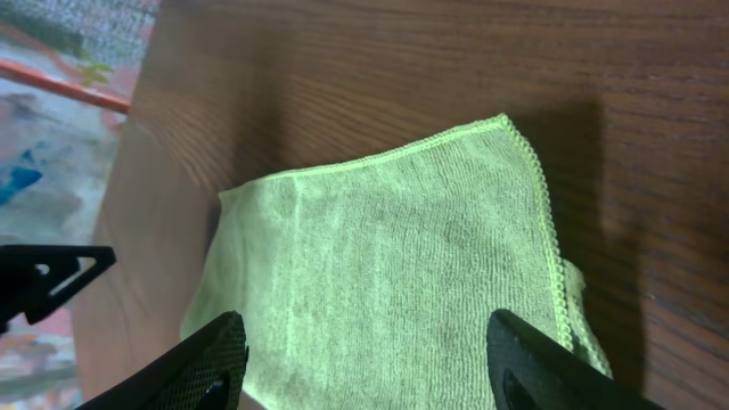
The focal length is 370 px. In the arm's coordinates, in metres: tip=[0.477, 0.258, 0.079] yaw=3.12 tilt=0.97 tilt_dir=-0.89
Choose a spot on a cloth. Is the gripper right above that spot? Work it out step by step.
Cloth: at (376, 248)
Going straight down, the gripper lands at: (500, 324)
Error right in the image ≈ -0.066 m
Error up in the image ≈ 0.038 m
Image right, in the arm's axes = (cos(yaw), sin(yaw)) = (cos(3.12), sin(3.12)) = (-1.000, 0.022)
Image up, in the arm's axes = (-sin(yaw), cos(yaw)) = (-0.022, -1.000)
Move = error right × image right + error up × image up = -0.066 × (-1.000, 0.022) + 0.038 × (-0.022, -1.000) = (0.065, -0.039) m
New position = tip + move = (0.477, 0.258) + (0.065, -0.039) = (0.542, 0.219) m
Length of the move = √(0.065² + (-0.039)²) = 0.076 m
Lined up (within 0.02 m)? 0.076 ≥ 0.02, so no
